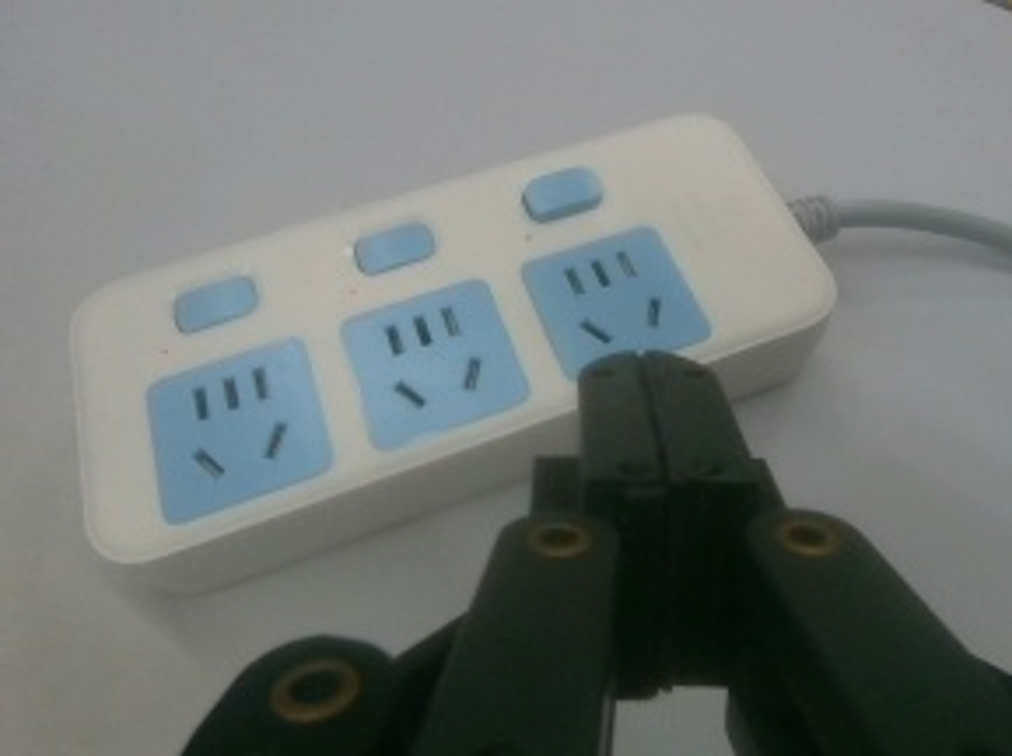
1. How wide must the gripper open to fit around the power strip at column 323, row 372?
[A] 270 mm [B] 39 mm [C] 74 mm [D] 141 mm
C
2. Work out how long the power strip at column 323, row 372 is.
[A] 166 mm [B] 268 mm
A
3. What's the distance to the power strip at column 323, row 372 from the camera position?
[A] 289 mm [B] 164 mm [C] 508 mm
B
